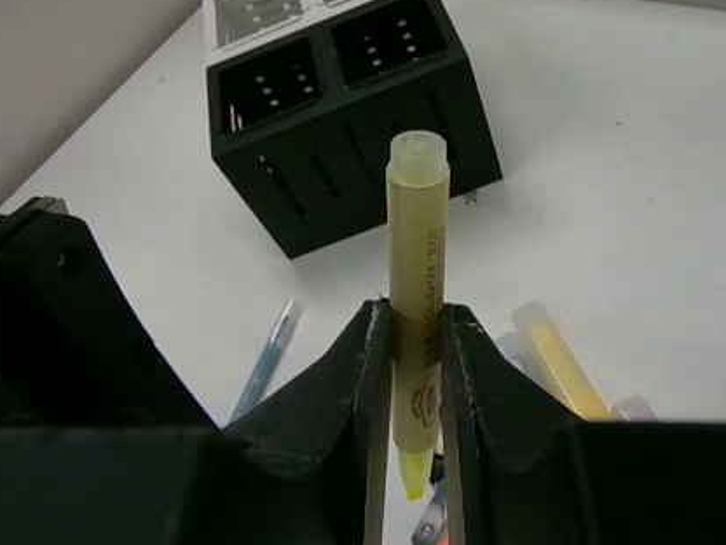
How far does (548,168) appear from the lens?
1.751 ft

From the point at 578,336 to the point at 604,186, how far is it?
0.13 meters

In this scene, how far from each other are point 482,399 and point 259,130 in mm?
408

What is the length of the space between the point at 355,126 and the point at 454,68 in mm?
79

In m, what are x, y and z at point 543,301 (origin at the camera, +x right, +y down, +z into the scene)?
(0.126, 0.020, 0.473)

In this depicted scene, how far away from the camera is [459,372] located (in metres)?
0.10

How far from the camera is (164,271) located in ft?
2.02

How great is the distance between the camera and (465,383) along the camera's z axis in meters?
0.10

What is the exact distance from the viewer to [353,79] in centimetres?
54.5

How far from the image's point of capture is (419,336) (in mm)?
142

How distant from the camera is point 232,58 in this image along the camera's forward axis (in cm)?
53.3

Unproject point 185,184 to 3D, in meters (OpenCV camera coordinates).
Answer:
(-0.170, -0.086, 0.674)

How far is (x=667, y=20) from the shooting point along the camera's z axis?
0.58 metres

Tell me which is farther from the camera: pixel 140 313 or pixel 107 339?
pixel 140 313

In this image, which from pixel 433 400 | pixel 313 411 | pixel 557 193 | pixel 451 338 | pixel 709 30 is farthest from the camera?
pixel 709 30

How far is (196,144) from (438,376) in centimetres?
60.3

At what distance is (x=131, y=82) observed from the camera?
2.666ft

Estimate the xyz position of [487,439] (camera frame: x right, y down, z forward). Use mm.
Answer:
(14, 18, 76)

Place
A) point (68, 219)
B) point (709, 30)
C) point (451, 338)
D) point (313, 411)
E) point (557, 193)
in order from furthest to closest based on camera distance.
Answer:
point (709, 30) → point (557, 193) → point (68, 219) → point (451, 338) → point (313, 411)

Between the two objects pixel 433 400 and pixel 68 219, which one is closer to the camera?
pixel 433 400

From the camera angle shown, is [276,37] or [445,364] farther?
[276,37]

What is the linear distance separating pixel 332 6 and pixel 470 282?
0.24 meters

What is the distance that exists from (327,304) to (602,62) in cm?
31.7
